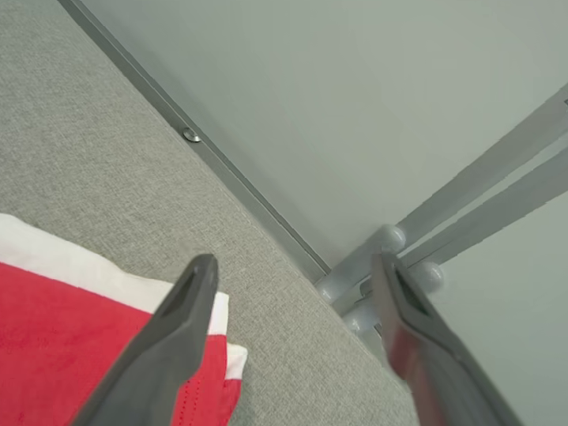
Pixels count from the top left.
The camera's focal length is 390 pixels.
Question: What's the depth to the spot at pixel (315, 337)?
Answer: The depth at the spot at pixel (315, 337) is 250 mm.

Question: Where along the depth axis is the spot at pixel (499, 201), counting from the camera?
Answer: Relative to the camera, the spot at pixel (499, 201) sits at a depth of 420 mm.

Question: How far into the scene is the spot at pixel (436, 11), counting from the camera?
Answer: The photo places the spot at pixel (436, 11) at a depth of 372 mm.

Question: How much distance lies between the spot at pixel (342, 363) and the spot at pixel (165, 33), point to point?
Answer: Between the spot at pixel (342, 363) and the spot at pixel (165, 33), the distance is 537 mm.

